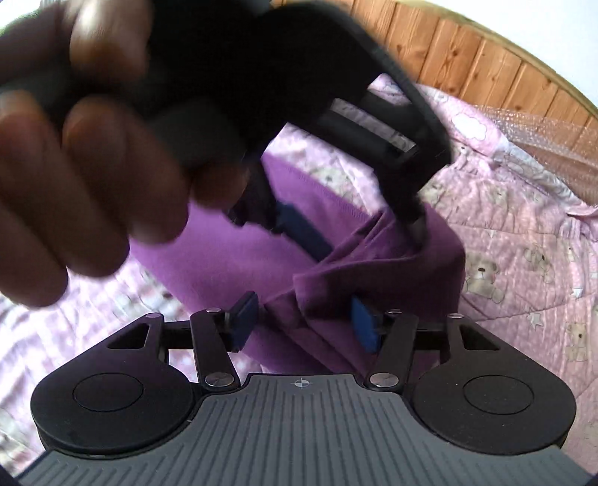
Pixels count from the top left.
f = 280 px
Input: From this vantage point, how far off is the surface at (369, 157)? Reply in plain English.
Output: It's about 10.5 centimeters away.
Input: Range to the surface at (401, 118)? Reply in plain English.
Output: Depth: 9.2 centimeters.
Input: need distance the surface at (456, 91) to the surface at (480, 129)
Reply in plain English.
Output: It comes to 11.5 centimeters.
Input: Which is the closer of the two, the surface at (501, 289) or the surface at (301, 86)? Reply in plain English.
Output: The surface at (301, 86), by the look of it.
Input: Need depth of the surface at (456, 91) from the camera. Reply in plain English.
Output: 44.8 centimeters, roughly.
